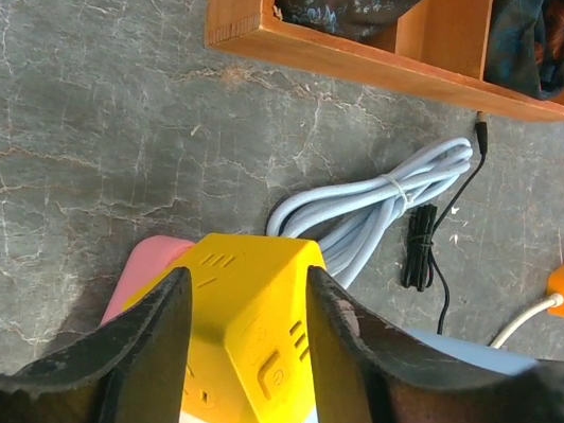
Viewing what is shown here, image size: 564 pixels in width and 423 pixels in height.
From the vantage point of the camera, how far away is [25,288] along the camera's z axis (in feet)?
0.622

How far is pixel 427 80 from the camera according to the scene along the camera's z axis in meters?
0.273

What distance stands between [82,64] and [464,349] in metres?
0.188

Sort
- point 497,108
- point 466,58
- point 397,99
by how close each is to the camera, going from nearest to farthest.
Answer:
point 466,58 < point 397,99 < point 497,108

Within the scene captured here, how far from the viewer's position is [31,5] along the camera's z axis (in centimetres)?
17.8

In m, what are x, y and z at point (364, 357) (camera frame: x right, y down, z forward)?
(0.014, 0.025, 0.078)

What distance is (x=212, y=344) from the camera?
14.2 cm

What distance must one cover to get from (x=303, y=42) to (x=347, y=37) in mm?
30

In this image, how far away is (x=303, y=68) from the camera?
0.263 meters

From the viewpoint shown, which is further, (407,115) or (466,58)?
(407,115)

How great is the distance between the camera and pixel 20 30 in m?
0.177

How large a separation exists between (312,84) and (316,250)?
0.437 feet

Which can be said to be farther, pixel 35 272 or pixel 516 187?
pixel 516 187

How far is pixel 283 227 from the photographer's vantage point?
0.880ft

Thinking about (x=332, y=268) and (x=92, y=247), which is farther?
(x=332, y=268)

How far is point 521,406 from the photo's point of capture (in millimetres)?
35

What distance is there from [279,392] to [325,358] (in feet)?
0.221

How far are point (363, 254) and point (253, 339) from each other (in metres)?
0.129

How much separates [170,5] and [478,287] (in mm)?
355

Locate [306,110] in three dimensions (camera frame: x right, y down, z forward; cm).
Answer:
(1.4, -6.0, 27.5)

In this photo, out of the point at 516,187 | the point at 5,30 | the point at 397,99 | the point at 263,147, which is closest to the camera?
the point at 5,30

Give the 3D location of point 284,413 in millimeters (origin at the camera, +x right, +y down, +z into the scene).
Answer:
(1, 72, 162)

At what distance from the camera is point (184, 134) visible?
0.746ft
